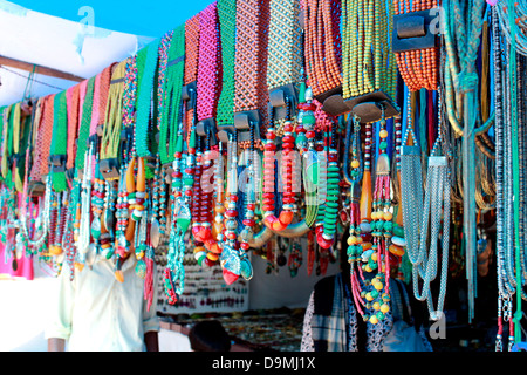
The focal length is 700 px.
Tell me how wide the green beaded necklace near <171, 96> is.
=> It's about 0.04 m across.
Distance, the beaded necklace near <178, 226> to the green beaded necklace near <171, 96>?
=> Somewhere around 0.29 m.
